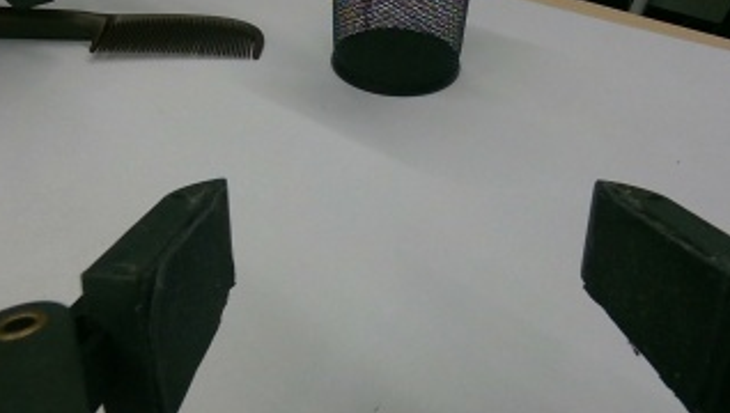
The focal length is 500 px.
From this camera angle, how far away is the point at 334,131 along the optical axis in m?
0.264

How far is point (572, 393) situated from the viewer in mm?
165

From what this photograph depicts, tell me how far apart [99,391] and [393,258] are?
0.146m

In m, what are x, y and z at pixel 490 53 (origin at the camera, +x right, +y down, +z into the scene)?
(0.086, -0.105, 0.338)

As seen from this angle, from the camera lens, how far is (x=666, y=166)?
254 millimetres

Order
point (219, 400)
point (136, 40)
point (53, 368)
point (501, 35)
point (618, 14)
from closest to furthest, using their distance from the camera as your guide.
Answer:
point (53, 368) → point (219, 400) → point (136, 40) → point (501, 35) → point (618, 14)

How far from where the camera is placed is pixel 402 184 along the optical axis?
23.6cm

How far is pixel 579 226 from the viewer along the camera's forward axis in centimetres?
22.1

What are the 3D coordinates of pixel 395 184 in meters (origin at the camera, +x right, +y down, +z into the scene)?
(0.015, -0.011, 0.236)

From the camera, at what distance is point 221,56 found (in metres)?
0.320

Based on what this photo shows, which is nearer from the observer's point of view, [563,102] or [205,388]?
[205,388]

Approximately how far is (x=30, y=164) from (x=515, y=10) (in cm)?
35.1

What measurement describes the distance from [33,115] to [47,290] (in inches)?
5.02

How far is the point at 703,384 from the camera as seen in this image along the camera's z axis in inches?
2.78

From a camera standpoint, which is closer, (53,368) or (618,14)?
(53,368)

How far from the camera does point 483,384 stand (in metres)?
0.167

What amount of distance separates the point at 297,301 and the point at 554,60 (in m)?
0.251

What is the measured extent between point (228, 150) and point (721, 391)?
8.74 inches

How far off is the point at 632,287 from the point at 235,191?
0.178 m

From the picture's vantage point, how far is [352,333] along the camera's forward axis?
0.584ft

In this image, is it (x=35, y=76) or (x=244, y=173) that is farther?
(x=35, y=76)

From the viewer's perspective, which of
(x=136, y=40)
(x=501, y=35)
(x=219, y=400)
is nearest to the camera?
(x=219, y=400)

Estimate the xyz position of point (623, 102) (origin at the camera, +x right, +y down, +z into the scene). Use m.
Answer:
(0.156, -0.063, 0.297)
